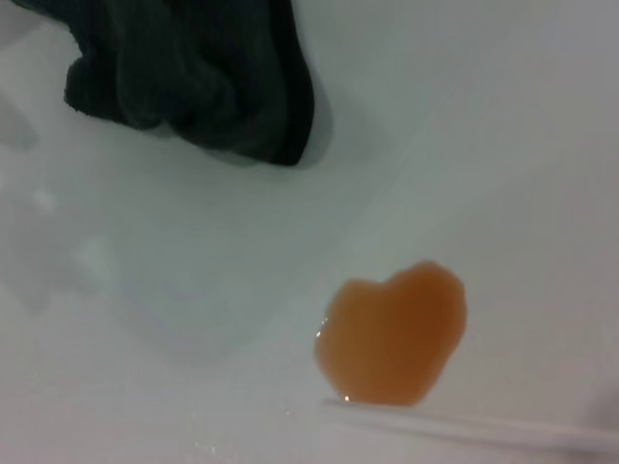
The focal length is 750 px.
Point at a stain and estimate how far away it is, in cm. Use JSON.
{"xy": [395, 328], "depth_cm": 22.7}
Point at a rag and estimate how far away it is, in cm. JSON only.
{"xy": [181, 28], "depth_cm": 25.6}
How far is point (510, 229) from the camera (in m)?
0.232
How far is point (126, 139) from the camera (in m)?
0.268
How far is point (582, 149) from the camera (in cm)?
23.6
